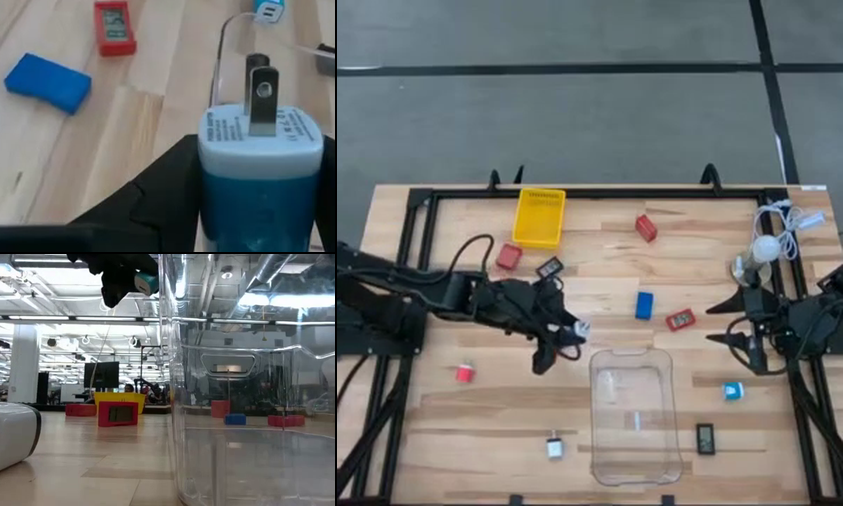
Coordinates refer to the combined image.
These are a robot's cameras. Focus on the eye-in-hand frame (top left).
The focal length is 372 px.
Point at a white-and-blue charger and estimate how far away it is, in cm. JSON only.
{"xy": [262, 177], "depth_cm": 8.2}
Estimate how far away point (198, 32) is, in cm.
42.3
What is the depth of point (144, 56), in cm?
38.1
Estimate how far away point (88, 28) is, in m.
0.385
